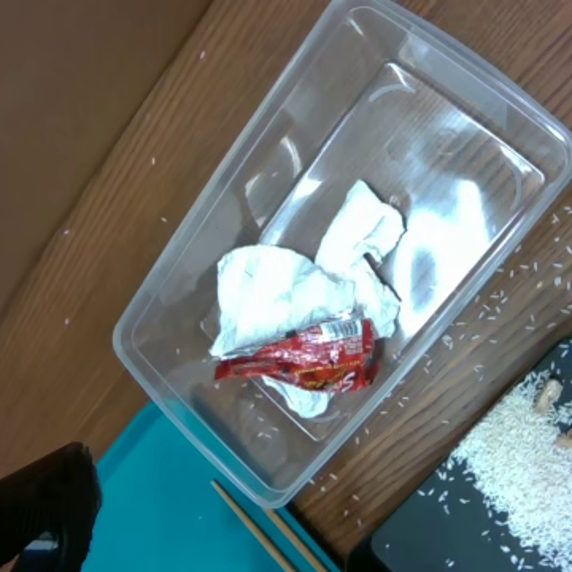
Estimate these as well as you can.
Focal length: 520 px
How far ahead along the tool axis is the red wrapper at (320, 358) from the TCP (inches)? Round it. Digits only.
11

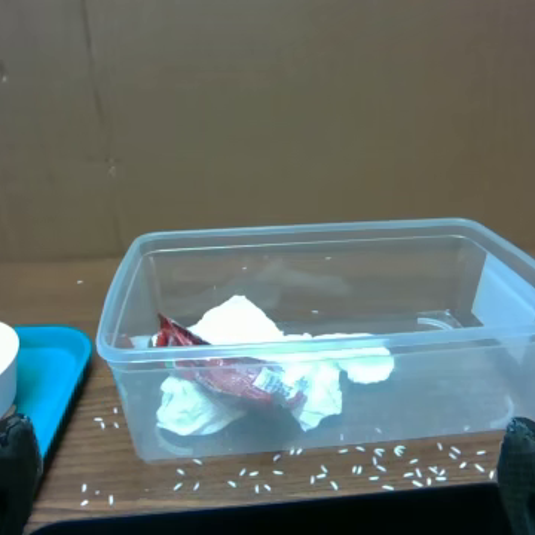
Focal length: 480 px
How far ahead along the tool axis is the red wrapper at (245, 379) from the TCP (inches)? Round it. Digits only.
7

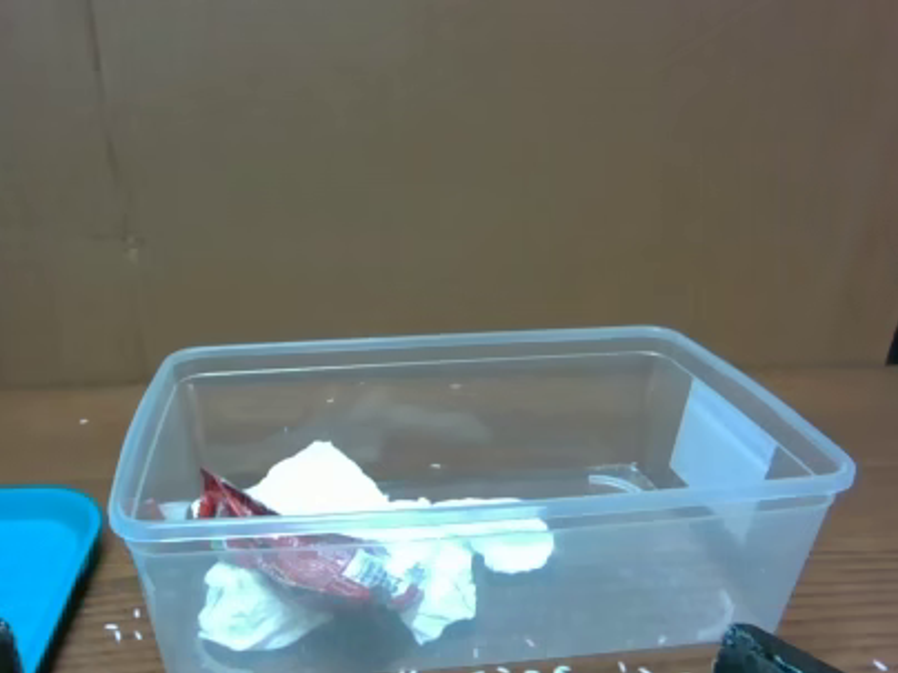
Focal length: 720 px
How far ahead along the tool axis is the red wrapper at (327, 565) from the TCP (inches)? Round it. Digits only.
7

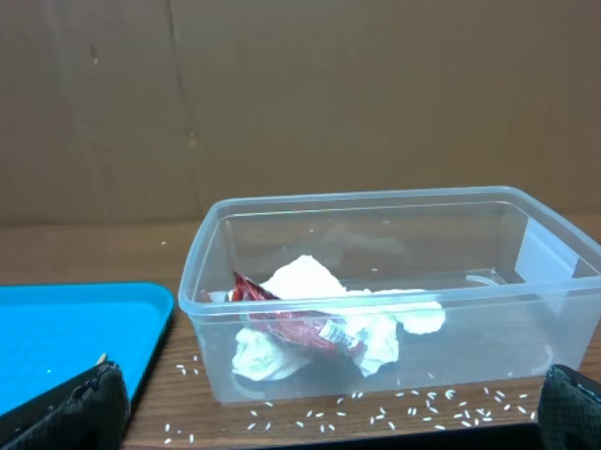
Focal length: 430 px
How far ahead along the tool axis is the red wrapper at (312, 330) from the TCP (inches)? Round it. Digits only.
7

